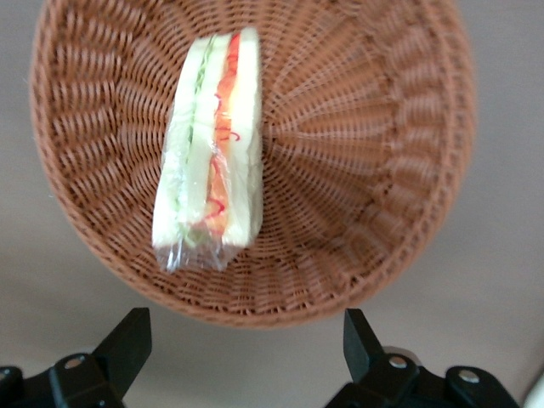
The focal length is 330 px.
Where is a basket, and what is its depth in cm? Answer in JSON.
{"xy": [374, 170], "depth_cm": 25.9}
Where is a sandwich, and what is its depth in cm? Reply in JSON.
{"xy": [212, 161], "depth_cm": 17.5}
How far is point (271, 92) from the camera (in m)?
0.248
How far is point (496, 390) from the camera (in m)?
0.091
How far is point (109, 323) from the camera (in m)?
0.341
